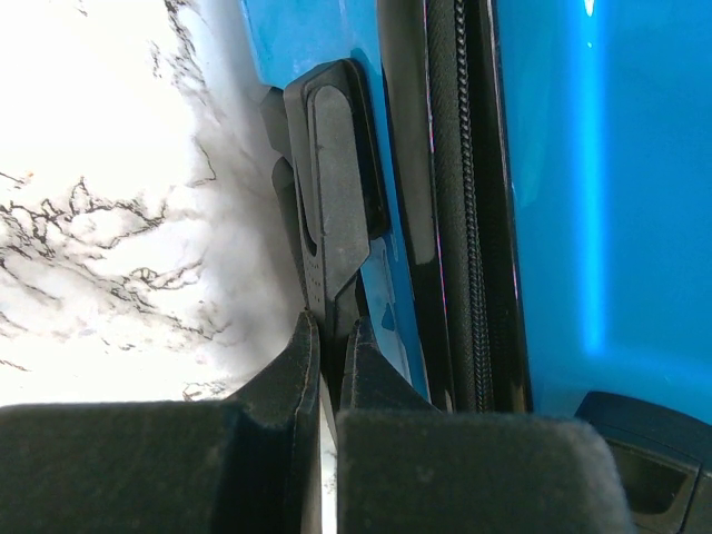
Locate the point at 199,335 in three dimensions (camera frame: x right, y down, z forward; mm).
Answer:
(-69, 27, 188)

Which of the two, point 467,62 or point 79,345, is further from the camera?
point 79,345

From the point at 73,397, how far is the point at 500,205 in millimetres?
164

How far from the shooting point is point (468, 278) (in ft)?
0.344

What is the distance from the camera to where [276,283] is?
0.682ft

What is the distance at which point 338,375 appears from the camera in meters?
0.094

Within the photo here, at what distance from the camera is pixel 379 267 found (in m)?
0.131

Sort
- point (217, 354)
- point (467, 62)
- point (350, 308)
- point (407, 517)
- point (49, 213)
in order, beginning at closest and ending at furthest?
point (407, 517), point (467, 62), point (350, 308), point (49, 213), point (217, 354)

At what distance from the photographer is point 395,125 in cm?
10.1

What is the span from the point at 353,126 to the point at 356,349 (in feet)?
0.185

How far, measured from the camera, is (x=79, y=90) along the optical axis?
5.61 inches

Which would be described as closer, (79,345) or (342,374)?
(342,374)

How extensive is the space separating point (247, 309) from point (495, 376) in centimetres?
12.3

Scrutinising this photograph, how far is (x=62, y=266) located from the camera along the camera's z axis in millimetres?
150

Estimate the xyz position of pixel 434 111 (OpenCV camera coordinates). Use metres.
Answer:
(0.016, -0.035, 0.094)

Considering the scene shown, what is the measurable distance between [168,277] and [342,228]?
0.094 metres

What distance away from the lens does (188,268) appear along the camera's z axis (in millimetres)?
179
